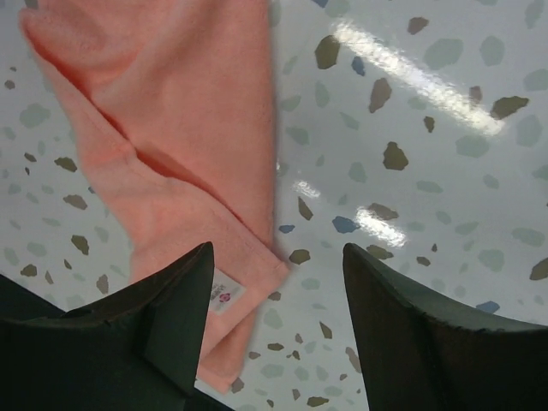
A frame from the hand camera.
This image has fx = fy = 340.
1. To grab the towel located at [163, 81], do I steer left or right?
a) right
b) left
b) left
2. Looking down the gripper's axis, how far ahead of the tips is the towel located at [163, 81]?
a) 11.8 centimetres
b) 17.8 centimetres
a) 11.8 centimetres
